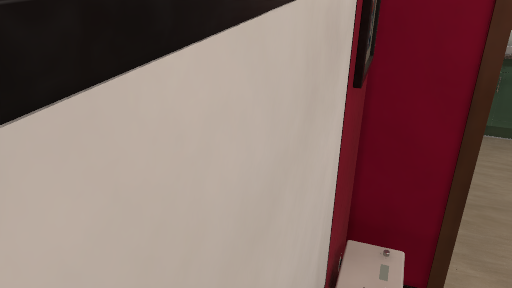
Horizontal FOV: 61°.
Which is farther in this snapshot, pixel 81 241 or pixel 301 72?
pixel 301 72

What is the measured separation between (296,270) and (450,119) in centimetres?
157.9

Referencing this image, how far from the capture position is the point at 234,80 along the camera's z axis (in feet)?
1.127

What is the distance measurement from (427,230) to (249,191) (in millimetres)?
2165

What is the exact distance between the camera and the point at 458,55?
6.390 feet

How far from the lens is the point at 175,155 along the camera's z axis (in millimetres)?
268

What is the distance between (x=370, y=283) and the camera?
1760 millimetres

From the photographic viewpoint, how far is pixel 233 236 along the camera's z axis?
40.4 cm

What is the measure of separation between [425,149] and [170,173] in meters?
2.104

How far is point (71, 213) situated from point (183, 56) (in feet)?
0.378

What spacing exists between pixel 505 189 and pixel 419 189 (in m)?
1.924

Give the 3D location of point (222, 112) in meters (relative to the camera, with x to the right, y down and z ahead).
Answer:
(-0.026, -0.024, 0.330)

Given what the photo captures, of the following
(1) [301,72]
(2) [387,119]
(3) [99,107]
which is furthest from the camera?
(2) [387,119]

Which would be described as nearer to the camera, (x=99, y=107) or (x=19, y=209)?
(x=19, y=209)

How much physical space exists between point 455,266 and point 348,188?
1245 millimetres

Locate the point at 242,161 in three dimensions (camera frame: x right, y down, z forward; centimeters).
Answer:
(-1.2, 1.6, 39.4)

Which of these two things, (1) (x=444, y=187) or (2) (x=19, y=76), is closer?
(2) (x=19, y=76)

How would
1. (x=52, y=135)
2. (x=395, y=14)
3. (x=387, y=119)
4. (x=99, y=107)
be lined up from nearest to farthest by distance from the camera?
(x=52, y=135), (x=99, y=107), (x=395, y=14), (x=387, y=119)

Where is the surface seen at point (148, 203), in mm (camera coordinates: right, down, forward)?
(-61, 34, 245)

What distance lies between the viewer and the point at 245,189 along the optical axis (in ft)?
1.366

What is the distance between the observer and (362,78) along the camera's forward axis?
147.2 centimetres

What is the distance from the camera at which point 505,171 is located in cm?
399.0

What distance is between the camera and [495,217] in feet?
10.847
